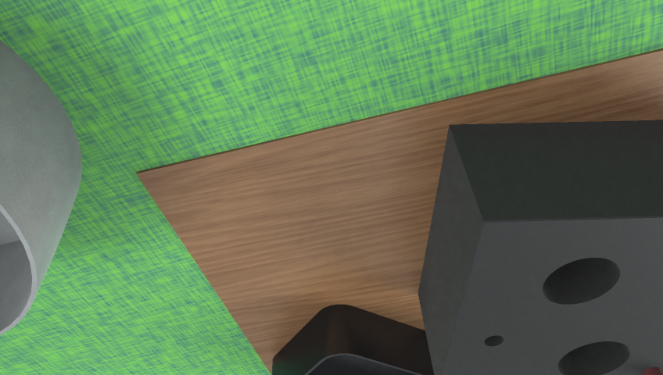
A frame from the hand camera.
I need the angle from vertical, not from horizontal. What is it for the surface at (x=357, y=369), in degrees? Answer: 90 deg
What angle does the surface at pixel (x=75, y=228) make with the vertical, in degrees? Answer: 90 deg
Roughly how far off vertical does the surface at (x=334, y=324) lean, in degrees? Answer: 0 deg
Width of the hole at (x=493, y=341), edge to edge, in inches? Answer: 0.3 inches
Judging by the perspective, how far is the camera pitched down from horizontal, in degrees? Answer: 48 deg
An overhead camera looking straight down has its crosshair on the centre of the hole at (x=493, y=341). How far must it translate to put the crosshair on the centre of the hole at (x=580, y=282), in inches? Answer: 1.9 inches
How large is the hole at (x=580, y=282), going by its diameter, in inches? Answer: 1.2 inches
